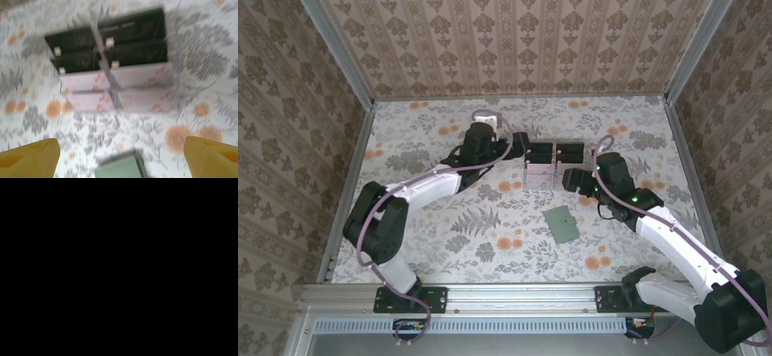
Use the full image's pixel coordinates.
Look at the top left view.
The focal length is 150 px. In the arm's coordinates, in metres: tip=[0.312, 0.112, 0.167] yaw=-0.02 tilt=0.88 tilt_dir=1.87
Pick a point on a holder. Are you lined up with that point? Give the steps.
Holder: pixel (113, 79)
Where the gripper would land if lowered vertically: (156, 144)
Gap right in the picture ≈ -0.047 m
Gap up in the picture ≈ 0.095 m
Picture right, in the arm's axes = (cos(yaw), sin(yaw)) = (cos(-0.02), sin(-0.02)) = (1.000, -0.020)
Picture up, in the arm's axes = (-sin(yaw), cos(yaw)) = (0.020, 1.000)
Move = gap right × picture right + gap up × picture up = -0.047 × (1.000, -0.020) + 0.095 × (0.020, 1.000) = (-0.045, 0.096) m
Goal = tip + move = (0.312, 0.112) + (-0.045, 0.096) = (0.267, 0.208) m
Distance to move = √((-0.045)² + 0.096²) = 0.106 m
Lined up (within 0.02 m)? 0.106 ≥ 0.02, so no
